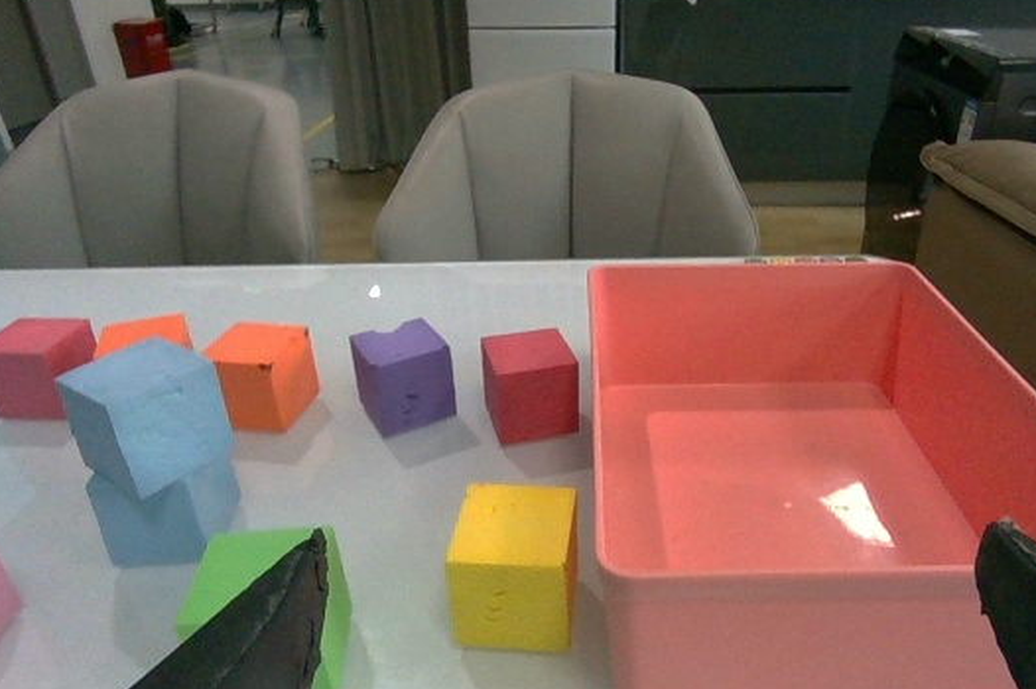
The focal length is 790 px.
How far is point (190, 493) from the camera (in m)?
0.439
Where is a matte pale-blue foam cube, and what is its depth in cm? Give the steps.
Location: (146, 412)
Edge pixels: (79, 444), (218, 390)
Size in pixels = sqrt((218 - 79)^2 + (444 - 390)^2) = 149 px
Actual size: about 7.8 cm
Distance = focal length * actual size / size in pixels = 790 * 7.8 / 149 = 41.4 cm
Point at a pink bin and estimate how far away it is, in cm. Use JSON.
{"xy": [816, 438], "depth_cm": 56.8}
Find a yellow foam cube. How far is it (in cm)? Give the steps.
Location: (513, 542)
Edge pixels: (511, 485), (511, 648)
Size in pixels = 648 - 485 = 163 px
Actual size: about 8.4 cm
Distance = focal length * actual size / size in pixels = 790 * 8.4 / 163 = 40.7 cm
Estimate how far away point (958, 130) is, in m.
1.867
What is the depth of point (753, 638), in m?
0.333
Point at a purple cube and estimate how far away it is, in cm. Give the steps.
Location: (404, 375)
Edge pixels: (393, 330), (418, 426)
Size in pixels = sqrt((418 - 393)^2 + (426 - 330)^2) = 99 px
Actual size: about 7.3 cm
Distance = focal length * actual size / size in pixels = 790 * 7.3 / 99 = 58.3 cm
